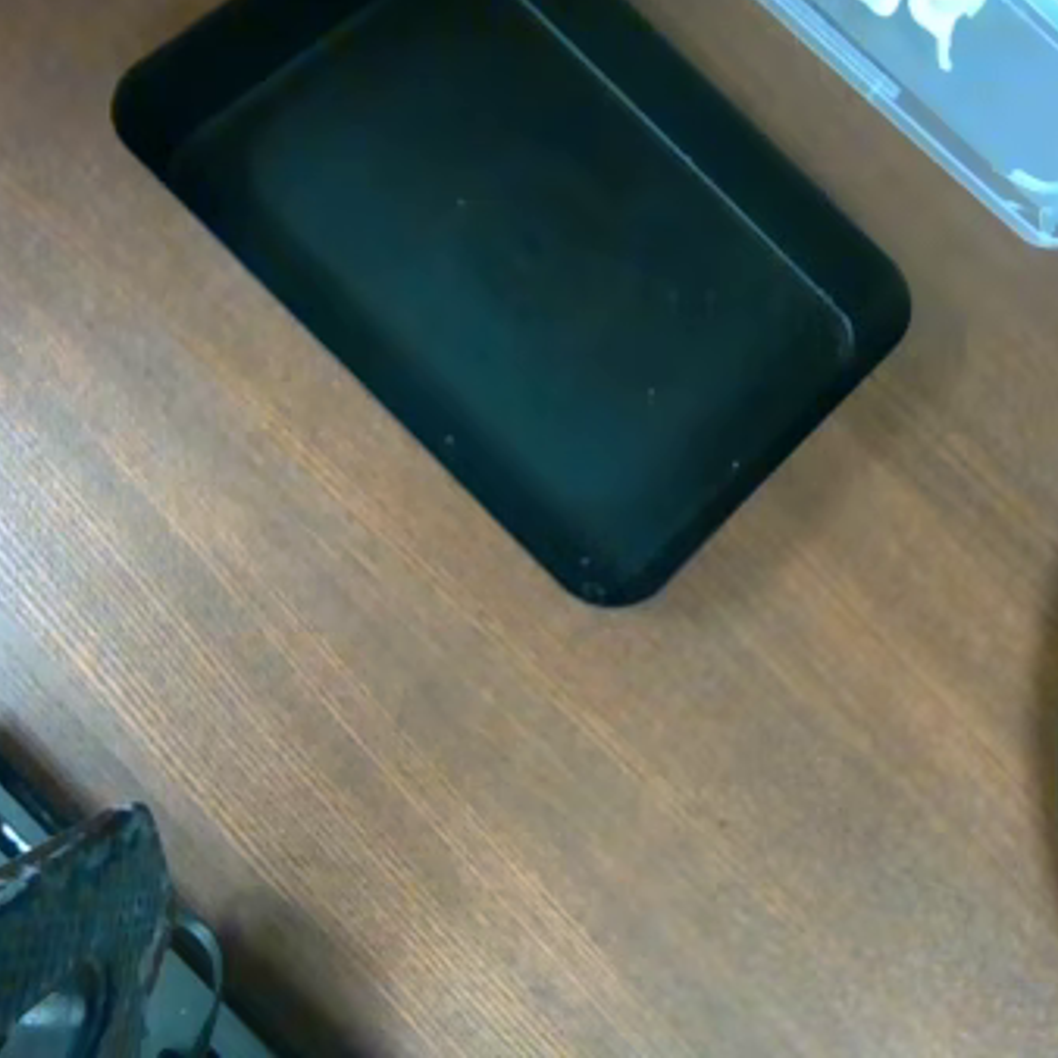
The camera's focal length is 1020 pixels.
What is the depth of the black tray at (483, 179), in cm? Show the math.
Physical span ≈ 19.1 cm
Edge pixels: (353, 371), (674, 50)
Span in the image = √((674 - 353)² + (371 - 50)²) = 454 px
Depth = focal length · physical span / span in the image = 1020 · 19.1 / 454 = 42.9 cm
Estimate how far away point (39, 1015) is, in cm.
8.1
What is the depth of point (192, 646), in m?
0.366
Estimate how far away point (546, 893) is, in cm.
37.3
